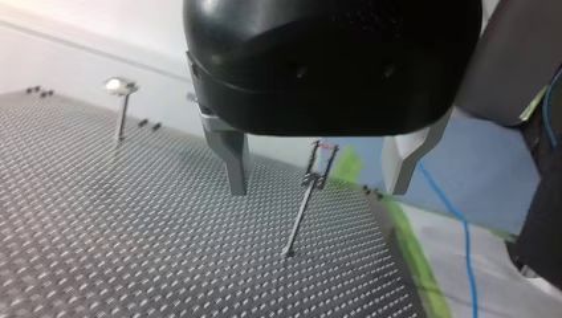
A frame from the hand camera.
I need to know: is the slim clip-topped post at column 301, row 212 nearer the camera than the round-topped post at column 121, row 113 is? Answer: yes
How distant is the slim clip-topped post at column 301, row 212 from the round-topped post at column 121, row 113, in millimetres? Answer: It comes to 419 mm.
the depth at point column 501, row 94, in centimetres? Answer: I'd say 136 cm.
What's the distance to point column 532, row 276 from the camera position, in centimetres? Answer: Its depth is about 84 cm.
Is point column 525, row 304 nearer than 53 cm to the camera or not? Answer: no
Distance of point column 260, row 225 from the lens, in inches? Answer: Close to 24 in.
